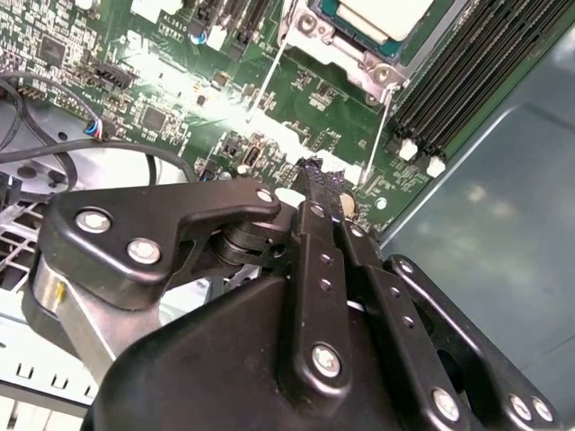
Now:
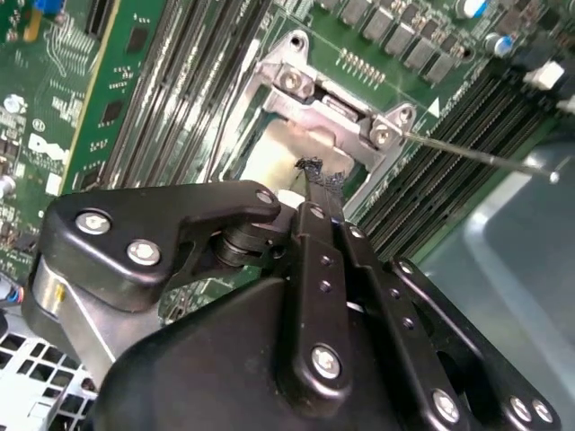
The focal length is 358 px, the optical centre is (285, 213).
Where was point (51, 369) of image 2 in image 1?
hidden
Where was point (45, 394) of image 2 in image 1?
hidden
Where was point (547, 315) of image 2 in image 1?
out of view
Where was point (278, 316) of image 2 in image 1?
on the gripper
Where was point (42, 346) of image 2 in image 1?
hidden
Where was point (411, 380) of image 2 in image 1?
on the gripper
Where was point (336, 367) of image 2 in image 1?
on the gripper
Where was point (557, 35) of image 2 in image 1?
out of view
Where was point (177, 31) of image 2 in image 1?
out of view
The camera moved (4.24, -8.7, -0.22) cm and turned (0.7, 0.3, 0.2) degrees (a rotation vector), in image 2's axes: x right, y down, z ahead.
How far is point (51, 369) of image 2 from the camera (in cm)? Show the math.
Same point in image 1: hidden, so can't triangulate
Depth by eye ≈ 23.7 cm
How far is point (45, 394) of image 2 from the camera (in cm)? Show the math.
Same point in image 1: hidden, so can't triangulate
Depth by eye ≈ 22.5 cm
